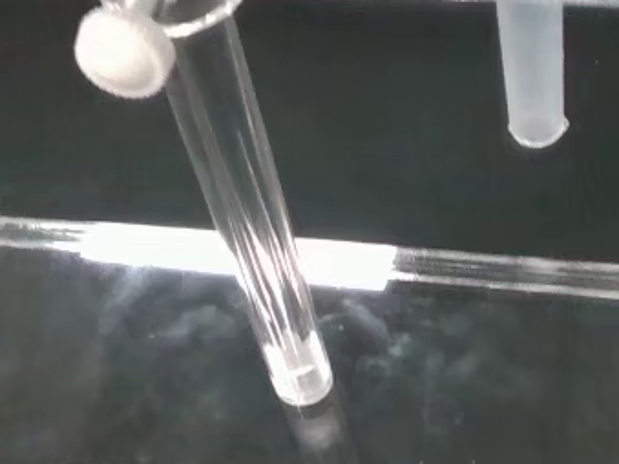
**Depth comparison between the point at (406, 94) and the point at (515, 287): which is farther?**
It would be the point at (406, 94).

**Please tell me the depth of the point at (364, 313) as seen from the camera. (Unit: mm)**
312 mm from the camera.

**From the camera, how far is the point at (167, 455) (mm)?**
293 mm.

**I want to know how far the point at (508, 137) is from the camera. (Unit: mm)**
That's 352 mm.

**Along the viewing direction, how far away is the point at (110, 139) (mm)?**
That's 378 mm.

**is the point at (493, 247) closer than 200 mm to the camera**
Nope.

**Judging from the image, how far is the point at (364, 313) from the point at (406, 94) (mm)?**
It comes to 92 mm.

